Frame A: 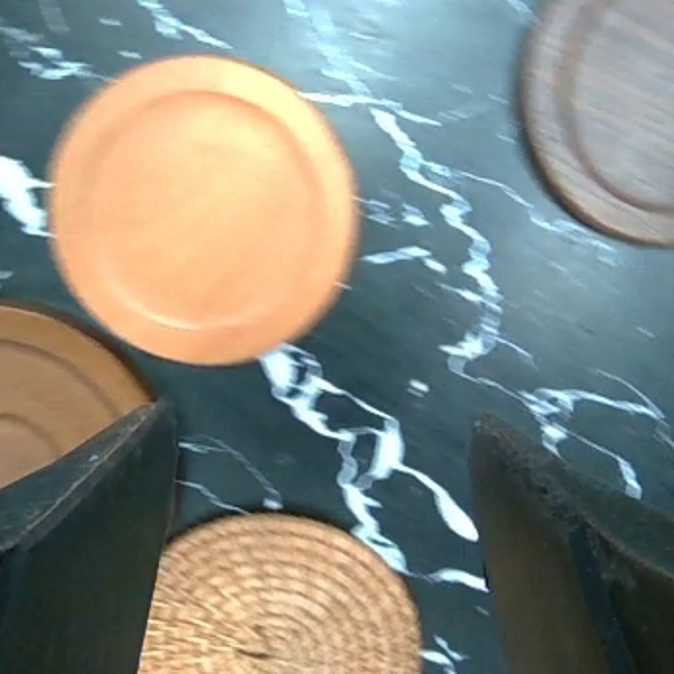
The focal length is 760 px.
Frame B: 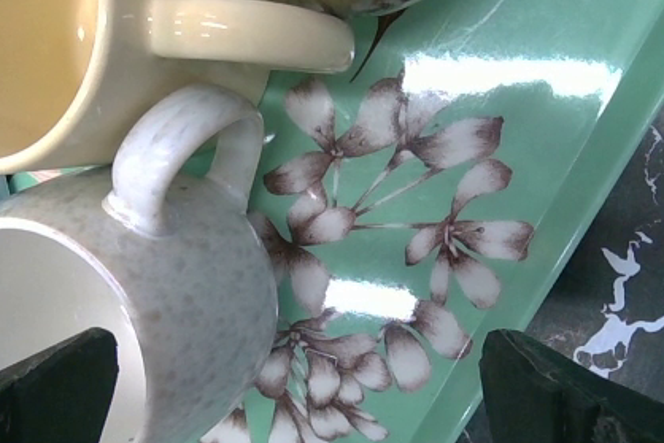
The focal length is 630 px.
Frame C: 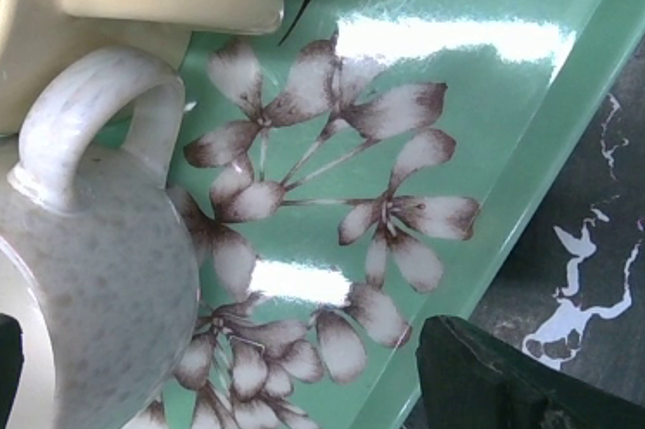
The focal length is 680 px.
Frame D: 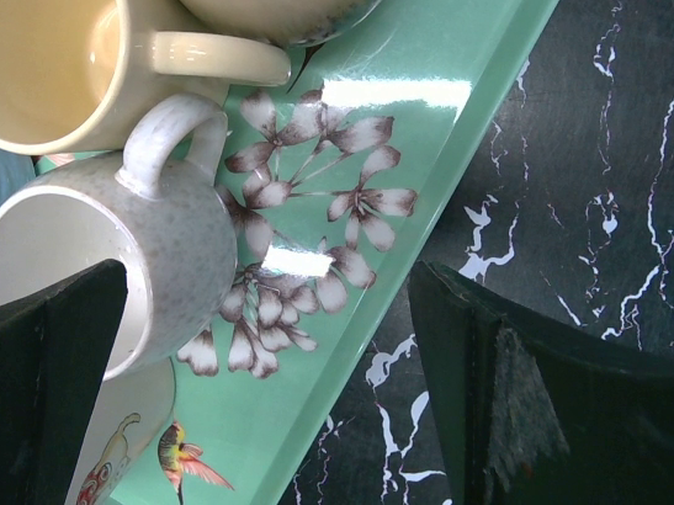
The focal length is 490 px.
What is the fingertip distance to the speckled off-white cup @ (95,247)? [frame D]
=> 128mm
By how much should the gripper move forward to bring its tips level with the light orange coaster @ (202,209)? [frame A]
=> 88mm
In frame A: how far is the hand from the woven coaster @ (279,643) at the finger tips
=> 131mm
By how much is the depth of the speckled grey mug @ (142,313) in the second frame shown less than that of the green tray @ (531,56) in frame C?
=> 42mm
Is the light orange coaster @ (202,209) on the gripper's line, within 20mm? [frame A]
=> No
